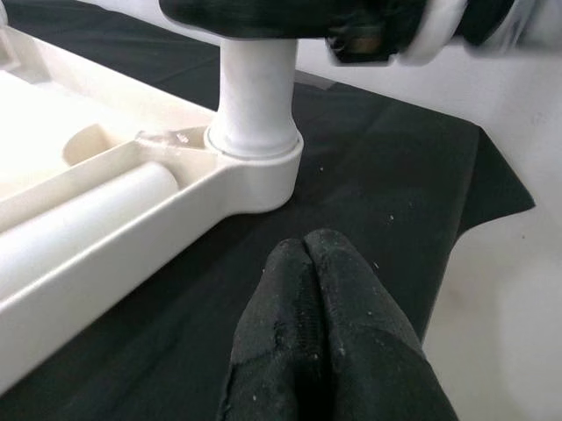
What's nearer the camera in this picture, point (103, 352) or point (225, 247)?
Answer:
Point (103, 352)
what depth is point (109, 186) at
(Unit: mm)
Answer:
196 mm
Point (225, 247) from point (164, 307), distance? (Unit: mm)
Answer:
50 mm
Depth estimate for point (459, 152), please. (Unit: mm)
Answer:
319 mm
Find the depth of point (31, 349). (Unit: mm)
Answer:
143 mm
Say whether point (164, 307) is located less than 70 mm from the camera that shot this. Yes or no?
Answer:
No
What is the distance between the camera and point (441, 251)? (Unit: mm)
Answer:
226 mm
